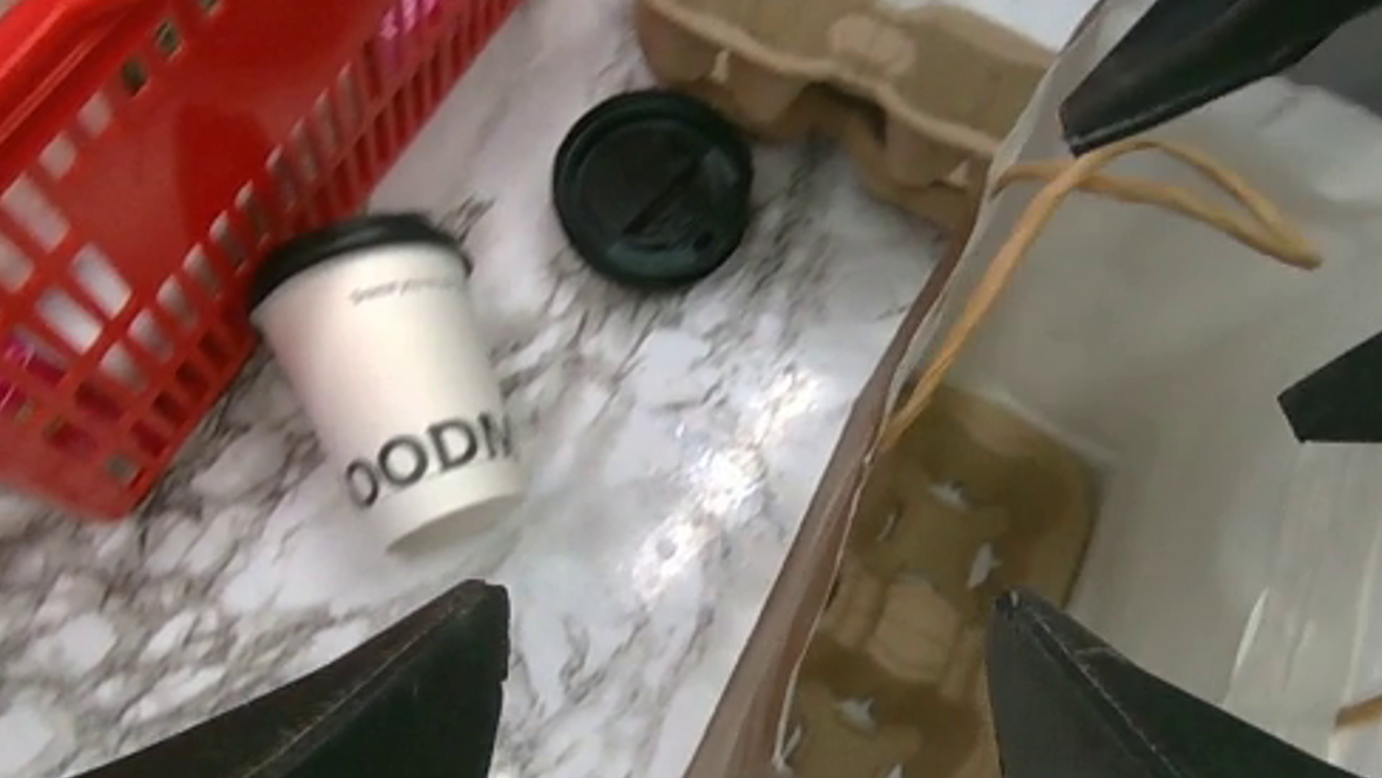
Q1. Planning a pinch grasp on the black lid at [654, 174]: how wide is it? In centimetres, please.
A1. It's about 9.1 cm across.

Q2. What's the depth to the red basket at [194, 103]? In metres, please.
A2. About 0.339 m from the camera.

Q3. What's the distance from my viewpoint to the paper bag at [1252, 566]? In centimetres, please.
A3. It's about 30.0 cm away.

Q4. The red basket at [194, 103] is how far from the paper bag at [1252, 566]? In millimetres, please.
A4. Roughly 341 mm in a straight line.

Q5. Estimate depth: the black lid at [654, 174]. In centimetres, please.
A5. I'd estimate 52.4 cm.

